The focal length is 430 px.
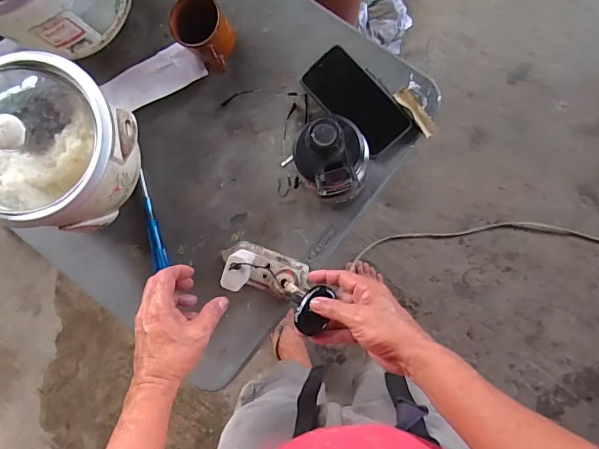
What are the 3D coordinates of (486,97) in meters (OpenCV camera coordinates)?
(0.622, -0.426, 1.485)

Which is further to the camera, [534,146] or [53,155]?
[534,146]

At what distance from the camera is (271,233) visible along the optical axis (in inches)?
26.99

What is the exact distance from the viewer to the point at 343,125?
0.418 m

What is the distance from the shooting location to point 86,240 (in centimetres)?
70.4

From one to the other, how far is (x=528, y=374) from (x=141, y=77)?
1393mm

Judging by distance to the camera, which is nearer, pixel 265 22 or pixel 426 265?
pixel 265 22

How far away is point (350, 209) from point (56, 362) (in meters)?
1.370

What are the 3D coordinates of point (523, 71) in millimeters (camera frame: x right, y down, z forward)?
(742, -512, 1491)

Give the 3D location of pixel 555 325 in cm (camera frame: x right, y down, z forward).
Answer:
(79.7, 31.7, 140.8)

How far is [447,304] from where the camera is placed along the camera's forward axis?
4.635ft

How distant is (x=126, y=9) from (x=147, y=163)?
0.832 feet

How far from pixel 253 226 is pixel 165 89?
0.280 m

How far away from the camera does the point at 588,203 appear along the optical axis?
4.717 feet

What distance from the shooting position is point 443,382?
0.432 metres

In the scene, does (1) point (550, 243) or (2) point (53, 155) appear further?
(1) point (550, 243)

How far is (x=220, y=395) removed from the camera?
1.435m

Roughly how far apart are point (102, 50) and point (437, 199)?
104.5 centimetres

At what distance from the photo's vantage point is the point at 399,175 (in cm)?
139.0

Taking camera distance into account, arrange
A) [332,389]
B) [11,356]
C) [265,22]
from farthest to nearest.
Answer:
[11,356]
[332,389]
[265,22]

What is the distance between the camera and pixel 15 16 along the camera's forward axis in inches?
22.09

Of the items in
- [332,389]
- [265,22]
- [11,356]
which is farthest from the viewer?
[11,356]

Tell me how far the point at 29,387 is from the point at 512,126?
1.919 m
